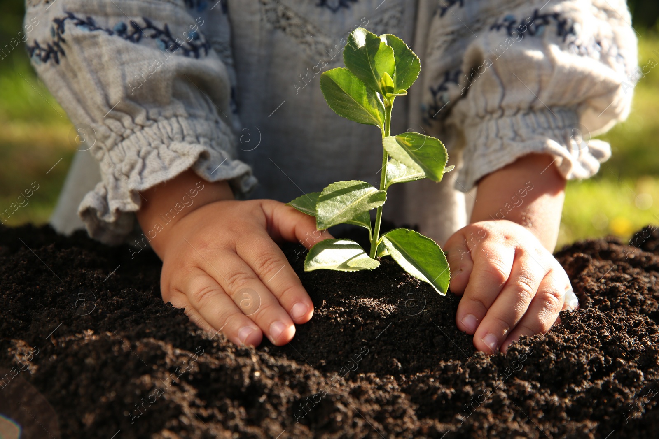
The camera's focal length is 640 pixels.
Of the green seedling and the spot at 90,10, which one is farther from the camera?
the spot at 90,10

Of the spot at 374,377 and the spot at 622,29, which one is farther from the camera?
the spot at 622,29

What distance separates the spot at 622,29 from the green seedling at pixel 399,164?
10.0 inches

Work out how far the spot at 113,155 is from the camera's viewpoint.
17.6 inches

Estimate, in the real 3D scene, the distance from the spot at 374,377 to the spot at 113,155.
9.6 inches

